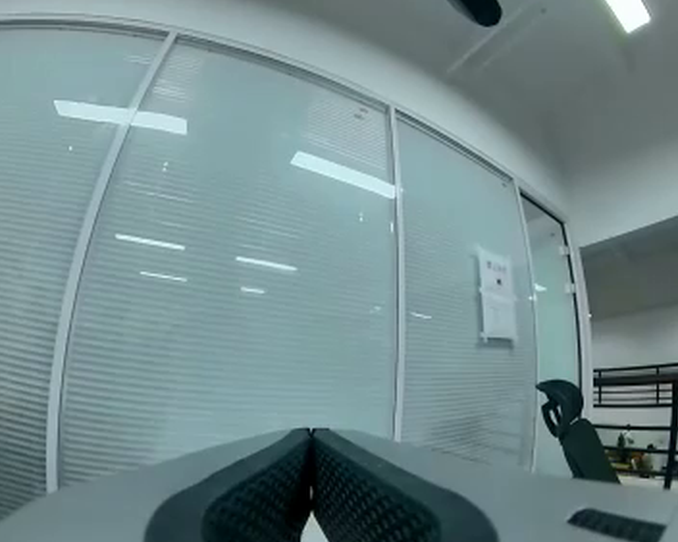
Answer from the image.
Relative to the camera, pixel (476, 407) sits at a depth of 1.3 m.
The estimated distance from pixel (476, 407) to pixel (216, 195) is 1.5 m.
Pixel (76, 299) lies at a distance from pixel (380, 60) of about 2.0 m.
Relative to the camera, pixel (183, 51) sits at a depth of 1.0 m.
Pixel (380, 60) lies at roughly 1.7 m from the camera.
